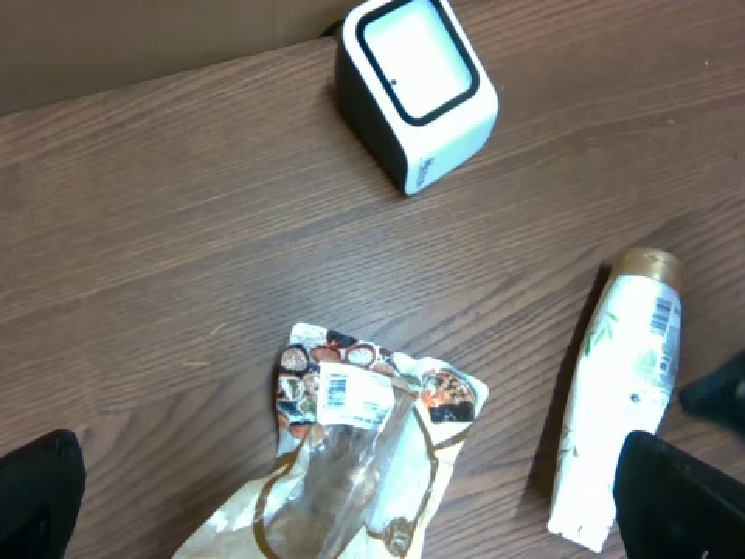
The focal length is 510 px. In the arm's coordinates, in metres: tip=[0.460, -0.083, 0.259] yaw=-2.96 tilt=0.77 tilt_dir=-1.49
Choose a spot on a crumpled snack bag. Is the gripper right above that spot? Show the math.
Crumpled snack bag: pixel (363, 443)
Going straight down, the gripper lands at: (302, 447)
Offset right in the picture ≈ 0.038 m
Offset up in the picture ≈ 0.003 m
Picture right, in the arm's axes = (cos(yaw), sin(yaw)) = (cos(-2.96), sin(-2.96)) = (-0.984, -0.181)
Picture up, in the arm's axes = (-sin(yaw), cos(yaw)) = (0.181, -0.984)
Move = offset right · picture right + offset up · picture up = 0.038 · (-0.984, -0.181) + 0.003 · (0.181, -0.984) = (-0.037, -0.010) m
Goal = tip + move = (0.460, -0.083) + (-0.037, -0.010) = (0.423, -0.093) m
Length of the move = √((-0.037)² + (-0.010)²) = 0.038 m
Lined up (within 0.02 m)? 0.038 ≥ 0.02, so no
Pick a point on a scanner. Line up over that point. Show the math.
Scanner: pixel (416, 89)
Going straight down, the gripper lands at: (302, 447)
Offset right in the picture ≈ 0.071 m
Offset up in the picture ≈ 0.237 m
Picture right, in the arm's axes = (cos(yaw), sin(yaw)) = (cos(-2.96), sin(-2.96)) = (-0.984, -0.181)
Picture up, in the arm's axes = (-sin(yaw), cos(yaw)) = (0.181, -0.984)
Move = offset right · picture right + offset up · picture up = 0.071 · (-0.984, -0.181) + 0.237 · (0.181, -0.984) = (-0.027, -0.246) m
Goal = tip + move = (0.460, -0.083) + (-0.027, -0.246) = (0.433, -0.329) m
Length of the move = √((-0.027)² + (-0.246)²) = 0.247 m
Lined up already (within 0.02 m)? 0.247 ≥ 0.02, so no
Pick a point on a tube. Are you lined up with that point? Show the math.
Tube: pixel (615, 407)
Going straight down, the gripper lands at: (302, 447)
Offset right in the picture ≈ 0.203 m
Offset up in the picture ≈ 0.026 m
Picture right, in the arm's axes = (cos(yaw), sin(yaw)) = (cos(-2.96), sin(-2.96)) = (-0.984, -0.181)
Picture up, in the arm's axes = (-sin(yaw), cos(yaw)) = (0.181, -0.984)
Move = offset right · picture right + offset up · picture up = 0.203 · (-0.984, -0.181) + 0.026 · (0.181, -0.984) = (-0.195, -0.062) m
Goal = tip + move = (0.460, -0.083) + (-0.195, -0.062) = (0.265, -0.145) m
Length of the move = √((-0.195)² + (-0.062)²) = 0.205 m
Lined up (within 0.02 m)? 0.205 ≥ 0.02, so no
